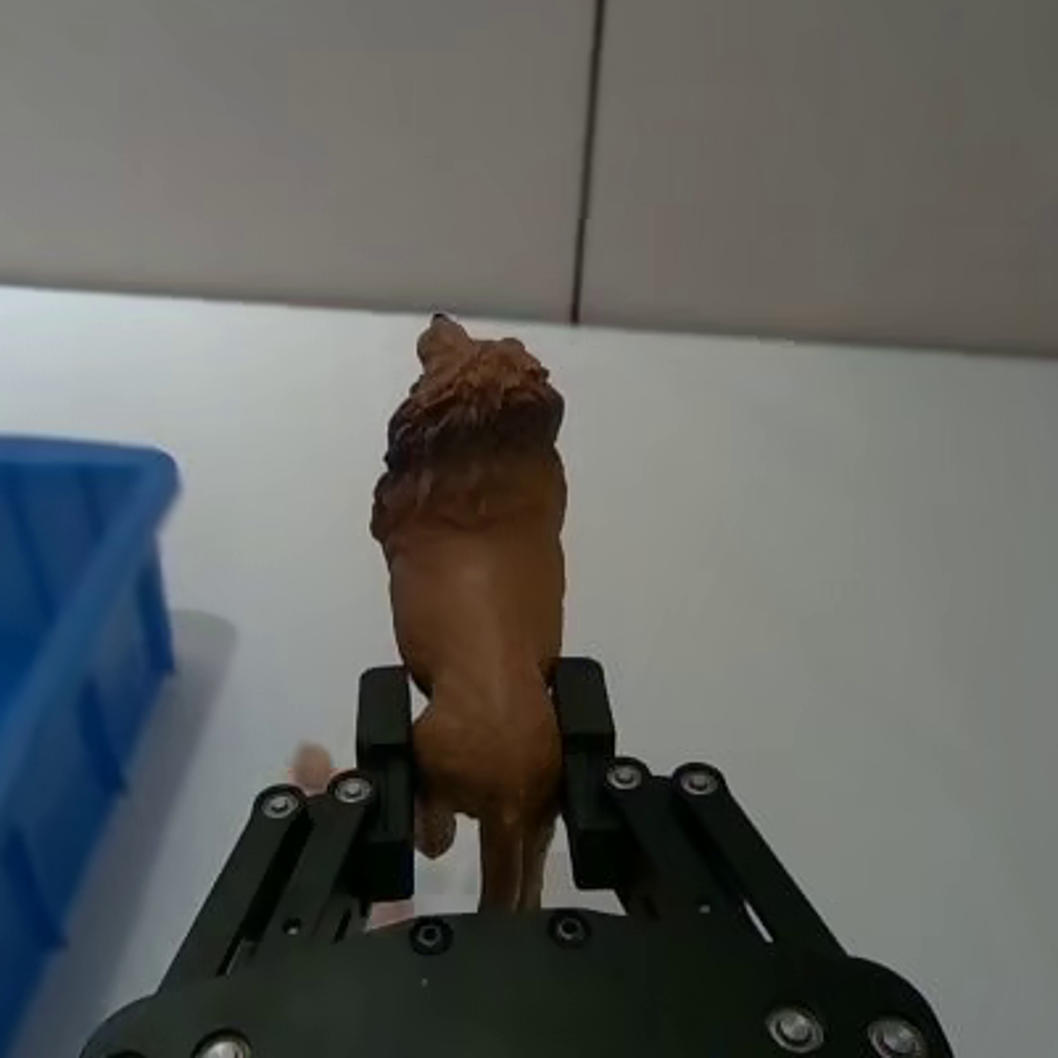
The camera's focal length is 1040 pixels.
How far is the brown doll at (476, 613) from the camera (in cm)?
16.9
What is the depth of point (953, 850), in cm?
28.5
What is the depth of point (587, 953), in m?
0.108
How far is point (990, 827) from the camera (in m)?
0.291
